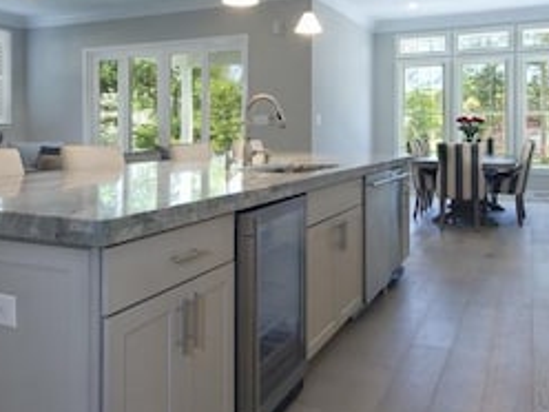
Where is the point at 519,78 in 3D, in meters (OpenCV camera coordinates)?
(3.57, -1.91, 8.30)

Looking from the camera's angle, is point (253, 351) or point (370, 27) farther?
point (370, 27)

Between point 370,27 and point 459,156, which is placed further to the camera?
point 370,27

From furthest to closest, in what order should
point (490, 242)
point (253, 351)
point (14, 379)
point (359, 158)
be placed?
point (490, 242), point (359, 158), point (253, 351), point (14, 379)

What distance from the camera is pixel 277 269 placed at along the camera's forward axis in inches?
85.0

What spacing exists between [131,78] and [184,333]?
7211 mm

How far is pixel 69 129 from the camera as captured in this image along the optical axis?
8.60 m

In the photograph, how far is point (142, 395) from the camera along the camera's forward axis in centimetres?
145

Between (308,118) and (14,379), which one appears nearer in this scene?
(14,379)

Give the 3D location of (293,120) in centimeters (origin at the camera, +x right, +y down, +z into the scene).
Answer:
(22, -108, 699)

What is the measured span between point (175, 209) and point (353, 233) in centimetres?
174

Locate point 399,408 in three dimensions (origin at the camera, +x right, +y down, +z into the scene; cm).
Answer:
(48, 76, 235)

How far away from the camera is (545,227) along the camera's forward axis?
6208mm

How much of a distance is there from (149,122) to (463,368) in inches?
251

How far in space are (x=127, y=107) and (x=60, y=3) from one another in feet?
5.60

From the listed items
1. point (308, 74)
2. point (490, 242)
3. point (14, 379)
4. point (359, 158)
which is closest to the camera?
point (14, 379)

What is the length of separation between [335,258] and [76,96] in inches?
269

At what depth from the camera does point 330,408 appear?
235 centimetres

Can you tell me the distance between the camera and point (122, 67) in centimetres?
823

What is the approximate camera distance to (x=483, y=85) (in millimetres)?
8536

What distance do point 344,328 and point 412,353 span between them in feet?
1.44

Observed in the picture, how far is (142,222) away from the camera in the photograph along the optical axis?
1.36 meters

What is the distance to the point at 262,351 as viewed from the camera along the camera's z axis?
2061 mm
